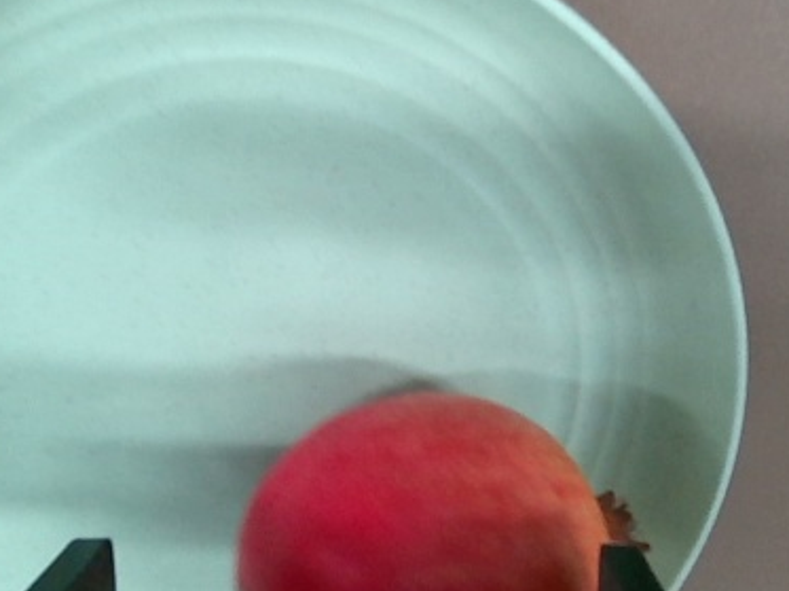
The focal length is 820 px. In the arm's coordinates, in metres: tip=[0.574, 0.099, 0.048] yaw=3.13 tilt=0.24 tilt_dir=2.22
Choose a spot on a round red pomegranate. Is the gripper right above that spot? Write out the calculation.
Round red pomegranate: at (424, 579)
Spot straight below the gripper: (363, 562)
Error right in the picture ≈ 0.009 m
Error up in the picture ≈ 0.010 m (measured in the arm's xy plane; from this camera angle, the point appears below the landing spot)
Picture right, in the arm's axes = (cos(yaw), sin(yaw)) = (cos(3.13), sin(3.13)) = (-1.000, 0.012)
Picture up, in the arm's axes = (-sin(yaw), cos(yaw)) = (-0.012, -1.000)
Move = error right * picture right + error up * picture up = 0.009 * (-1.000, 0.012) + 0.010 * (-0.012, -1.000) = (-0.009, -0.010) m
Goal = tip + move = (0.574, 0.099) + (-0.009, -0.010) = (0.565, 0.089) m
Length of the move = sqrt((-0.009)^2 + (-0.010)^2) = 0.013 m
Lined up (within 0.02 m)? 0.013 < 0.02, so yes
